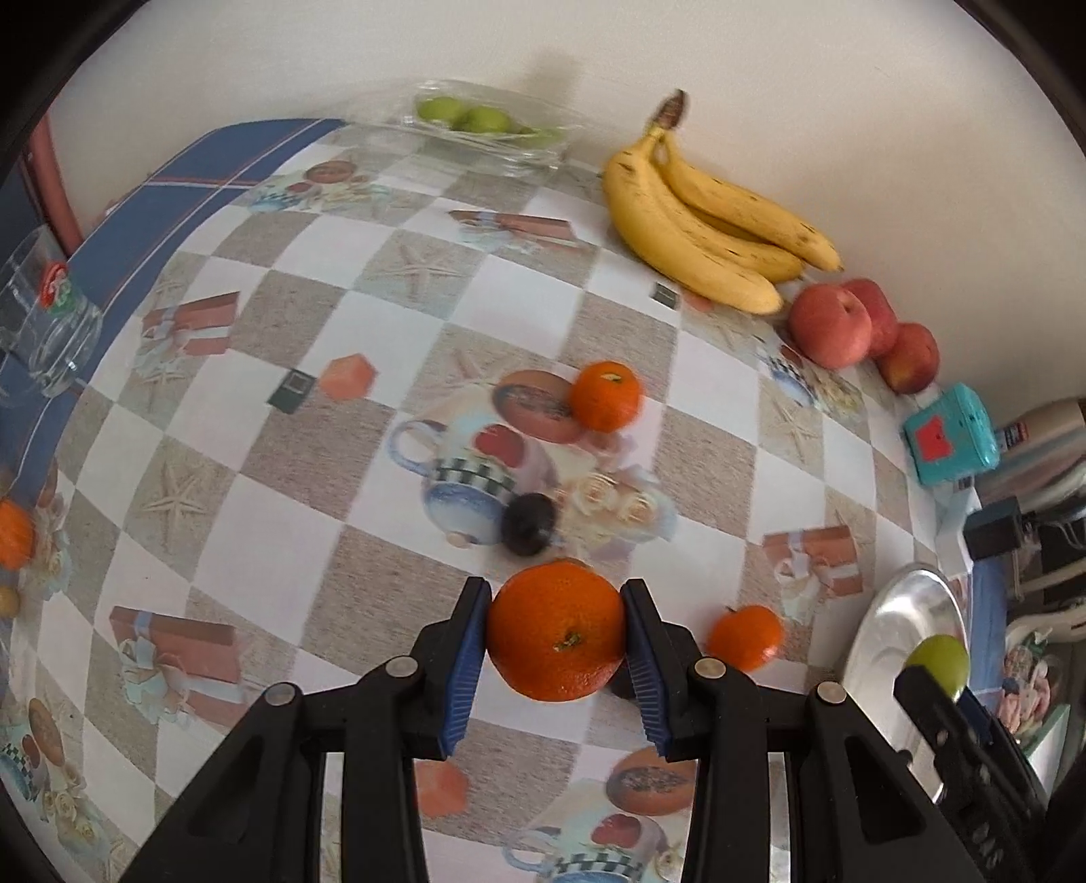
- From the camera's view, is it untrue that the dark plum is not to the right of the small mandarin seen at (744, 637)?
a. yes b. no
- b
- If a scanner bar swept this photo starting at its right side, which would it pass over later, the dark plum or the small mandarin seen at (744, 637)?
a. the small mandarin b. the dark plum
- b
